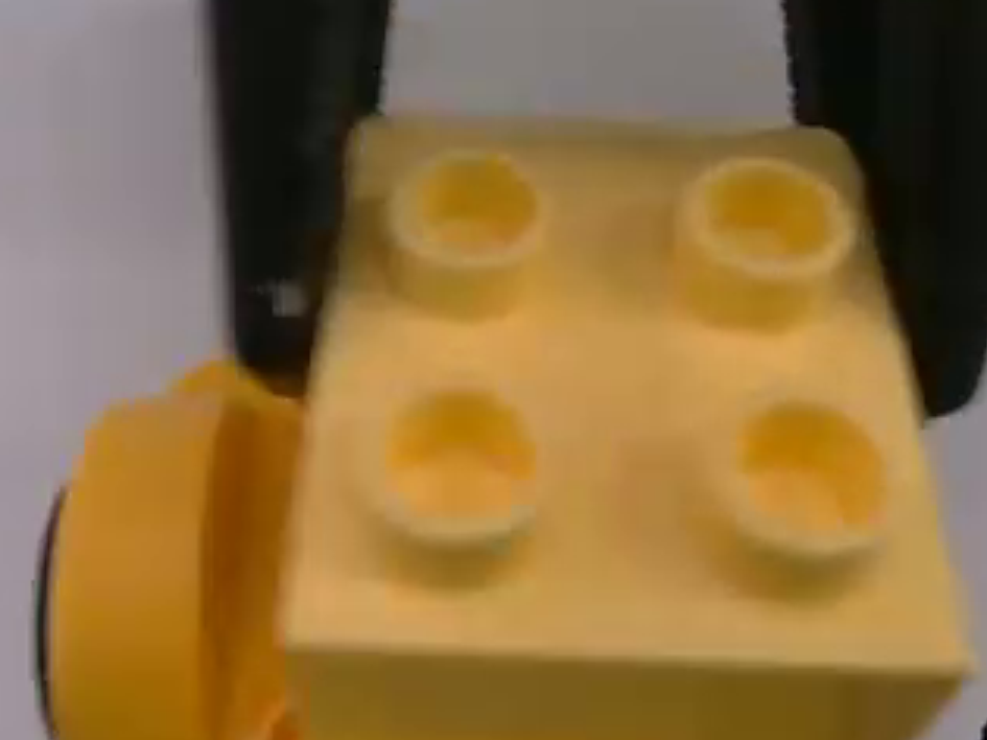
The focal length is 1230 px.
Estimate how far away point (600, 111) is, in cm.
16.9
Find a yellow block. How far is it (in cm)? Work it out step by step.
Pixel: (618, 531)
Edge pixels: (304, 454), (925, 466)
Size in pixels = √((925 - 304)² + (466 - 454)²) = 621 px
Real size ≈ 3.3 cm
Distance = focal length × real size / size in pixels = 1230 × 3.3 / 621 = 6.5 cm
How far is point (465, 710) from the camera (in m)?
0.06
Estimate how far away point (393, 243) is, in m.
0.07
